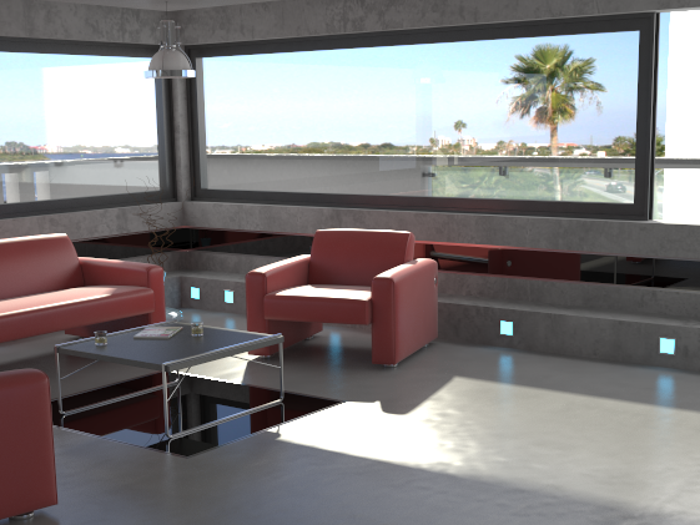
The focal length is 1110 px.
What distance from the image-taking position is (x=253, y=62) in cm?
1042

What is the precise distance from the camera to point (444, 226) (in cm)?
915

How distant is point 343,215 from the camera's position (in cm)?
976

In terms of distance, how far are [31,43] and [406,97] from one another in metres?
3.21

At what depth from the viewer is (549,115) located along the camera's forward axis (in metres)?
8.70

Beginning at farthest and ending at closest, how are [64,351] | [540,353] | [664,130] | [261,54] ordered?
[664,130]
[261,54]
[540,353]
[64,351]

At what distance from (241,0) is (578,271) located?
3.29 meters

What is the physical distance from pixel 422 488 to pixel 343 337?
375 centimetres

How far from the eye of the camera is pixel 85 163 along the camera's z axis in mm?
10110

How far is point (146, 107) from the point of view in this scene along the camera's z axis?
35.0ft

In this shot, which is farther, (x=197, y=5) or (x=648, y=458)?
(x=197, y=5)

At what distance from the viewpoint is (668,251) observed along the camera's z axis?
8043 mm

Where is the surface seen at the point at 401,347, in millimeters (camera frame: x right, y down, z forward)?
(362, 602, 7816)

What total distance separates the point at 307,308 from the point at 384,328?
57 cm

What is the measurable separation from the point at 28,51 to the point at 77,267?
2.02 meters

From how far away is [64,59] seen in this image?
9856mm

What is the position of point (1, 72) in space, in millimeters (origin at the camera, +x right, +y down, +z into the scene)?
(-2909, -1580, 9345)

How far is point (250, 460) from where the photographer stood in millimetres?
5746

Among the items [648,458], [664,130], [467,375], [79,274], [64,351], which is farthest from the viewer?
[664,130]

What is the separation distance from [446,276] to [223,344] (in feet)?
9.85

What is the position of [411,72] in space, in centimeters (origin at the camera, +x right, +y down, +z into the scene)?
(51, -159, 941)

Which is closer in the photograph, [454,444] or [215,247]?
[454,444]
